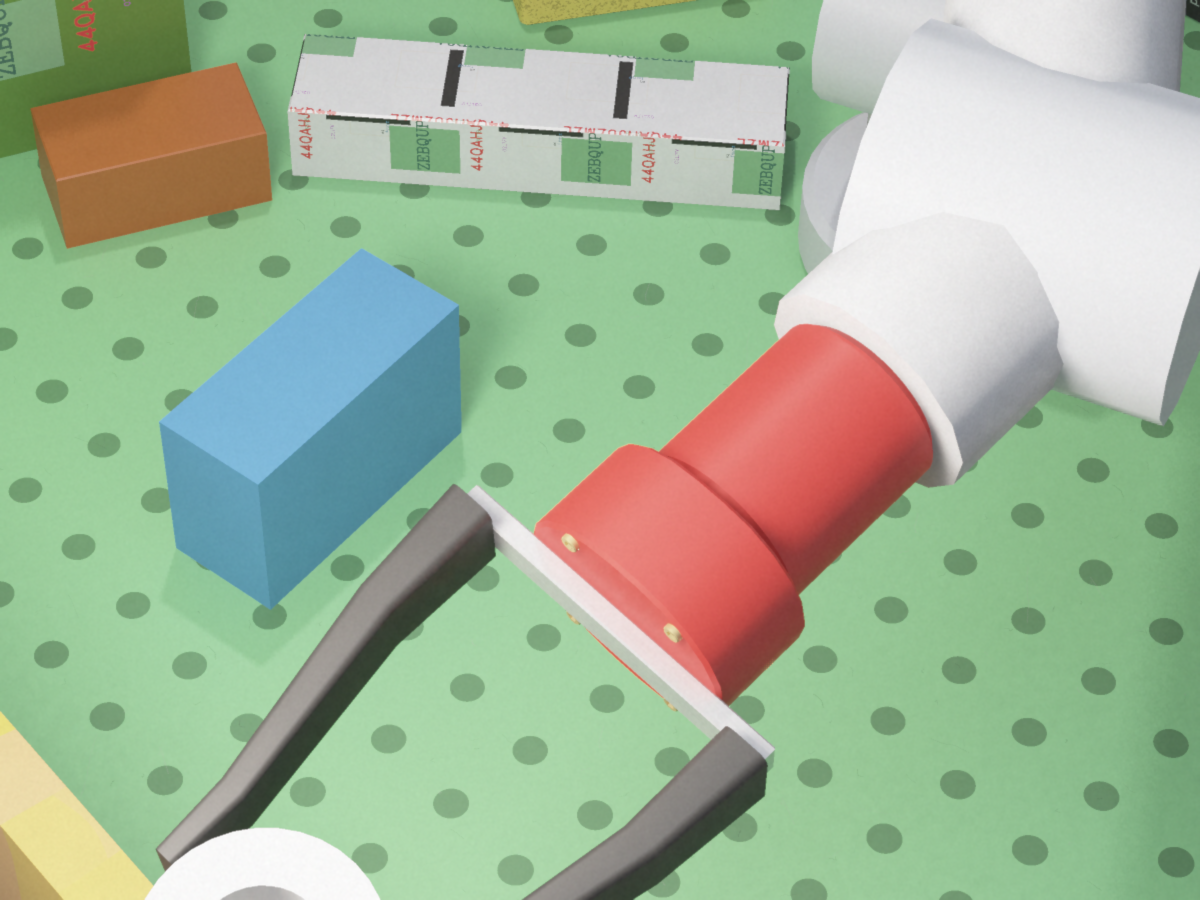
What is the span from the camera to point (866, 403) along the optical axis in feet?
2.499

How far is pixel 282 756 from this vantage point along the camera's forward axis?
2.426 feet

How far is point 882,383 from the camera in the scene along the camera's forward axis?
30.06 inches

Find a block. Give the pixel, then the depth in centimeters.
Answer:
[152,154], 121.6 centimeters

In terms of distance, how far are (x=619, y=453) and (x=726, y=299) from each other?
1.531 feet

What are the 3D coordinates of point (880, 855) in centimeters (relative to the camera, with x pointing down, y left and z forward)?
(13.8, -9.5, 105.5)

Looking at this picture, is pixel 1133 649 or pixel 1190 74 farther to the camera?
pixel 1190 74

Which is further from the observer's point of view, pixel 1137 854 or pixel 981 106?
pixel 1137 854

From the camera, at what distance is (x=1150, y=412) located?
78.9 centimetres

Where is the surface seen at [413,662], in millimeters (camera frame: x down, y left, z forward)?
(75, 66, 1104)

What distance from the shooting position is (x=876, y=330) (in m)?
0.761

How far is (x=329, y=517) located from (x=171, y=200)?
18.3cm

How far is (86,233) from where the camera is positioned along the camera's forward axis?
1232mm

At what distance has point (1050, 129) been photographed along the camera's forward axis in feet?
2.543

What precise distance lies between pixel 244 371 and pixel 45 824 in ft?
1.033

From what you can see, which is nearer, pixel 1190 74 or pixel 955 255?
pixel 955 255

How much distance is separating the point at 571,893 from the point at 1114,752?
1.346 ft

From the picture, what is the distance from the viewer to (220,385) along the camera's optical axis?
109.5 cm
